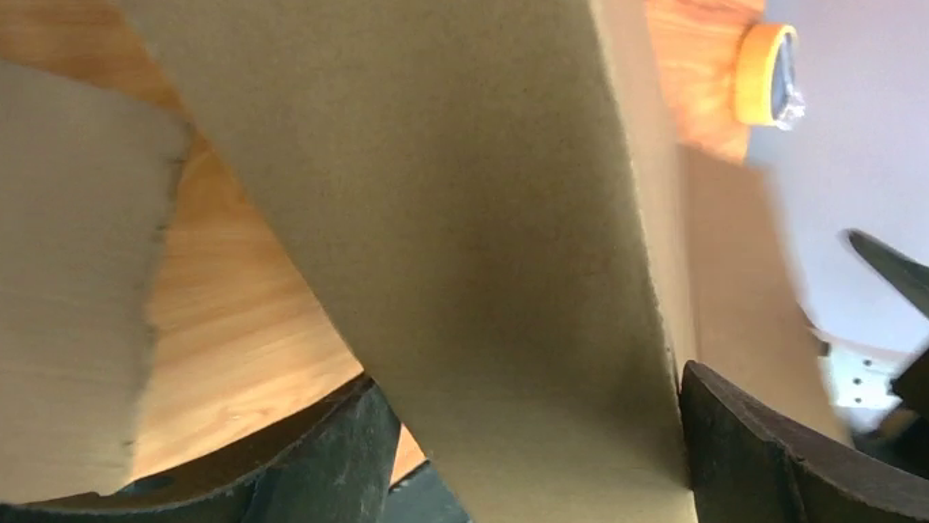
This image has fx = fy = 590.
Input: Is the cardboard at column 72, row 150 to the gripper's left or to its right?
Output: left
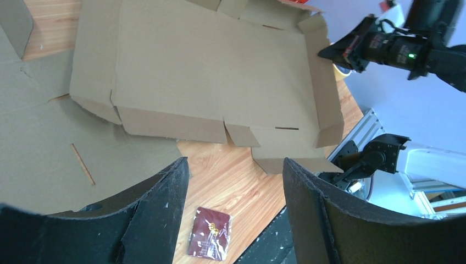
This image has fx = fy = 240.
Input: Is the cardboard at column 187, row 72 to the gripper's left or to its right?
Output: left
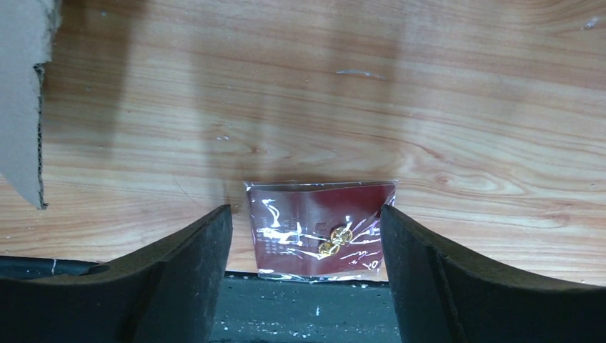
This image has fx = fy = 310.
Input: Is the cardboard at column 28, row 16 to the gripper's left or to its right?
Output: left
